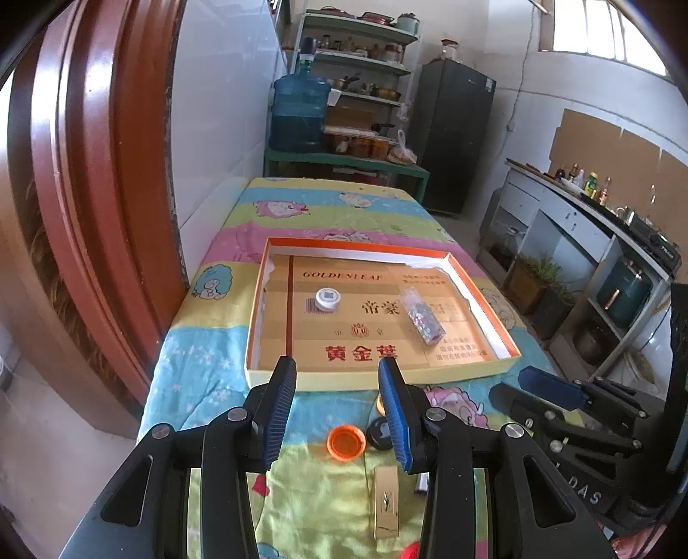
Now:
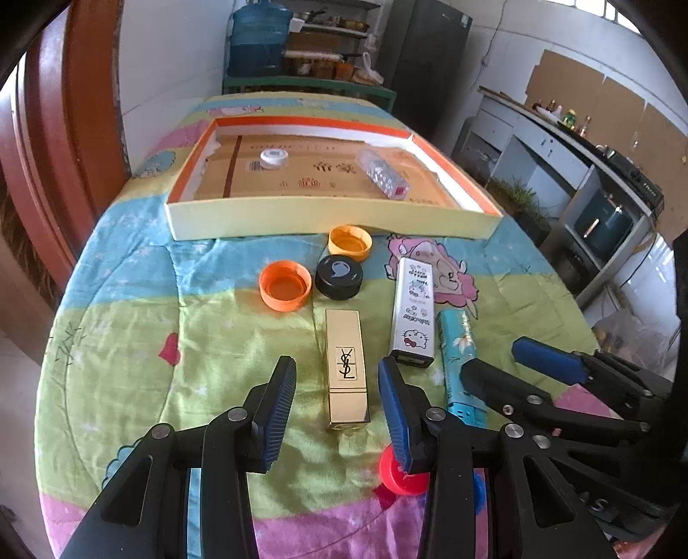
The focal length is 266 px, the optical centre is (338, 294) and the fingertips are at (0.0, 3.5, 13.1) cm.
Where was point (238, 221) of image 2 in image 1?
[307, 385]
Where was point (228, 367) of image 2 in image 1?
[306, 501]
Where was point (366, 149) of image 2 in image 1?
[408, 283]
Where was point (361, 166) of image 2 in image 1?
[404, 305]
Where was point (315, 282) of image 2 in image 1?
[367, 438]
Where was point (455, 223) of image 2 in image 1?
[480, 370]
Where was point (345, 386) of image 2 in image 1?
[385, 515]
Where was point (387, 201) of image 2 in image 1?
[427, 365]
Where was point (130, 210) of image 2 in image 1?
[198, 341]
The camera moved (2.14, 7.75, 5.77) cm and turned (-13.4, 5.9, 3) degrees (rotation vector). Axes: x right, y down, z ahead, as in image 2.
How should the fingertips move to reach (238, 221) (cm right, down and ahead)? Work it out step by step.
Match in image 1: (307, 385)
Lens distortion: too large to triangulate
Depth by eye ≈ 16.9 cm
Right of the camera ≈ -6.9 cm
Down from the camera ≈ -5.0 cm
Offset = (right, down, depth) − fingertips = (-6.9, -5.0, 16.9) − (0.0, 3.5, 13.1) = (-6.9, -8.5, 3.8) cm
If I closed now, would that point be between the fingertips? no
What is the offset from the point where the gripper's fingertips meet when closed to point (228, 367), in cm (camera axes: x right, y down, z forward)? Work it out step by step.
Match in image 1: (306, 501)
Lens distortion: significant, but it mostly cancels in the depth
Corrected for the turn = (306, 501) rotated by (13.4, -5.9, -3) degrees = (292, 419)
Disparity in x = 292 − 228 = 64 px
Pixels from centre = 292 − 338 = -46 px
Depth = (focal length × move right − pixels from centre × move ahead) / disparity = (266 × 2.14 − (-46) × 5.77) / 64 = (569.24 − (-265.42)) / 64 = 834.66 / 64 = 13.0 cm
Right of the camera ≈ -5.9 cm
Down from the camera ≈ 3.9 cm
Offset = (right, down, depth) − fingertips = (-5.9, 3.9, 13.0) − (0.0, 3.5, 13.1) = (-5.9, 0.4, -0.1) cm
If I closed now, would that point be between the fingertips? no
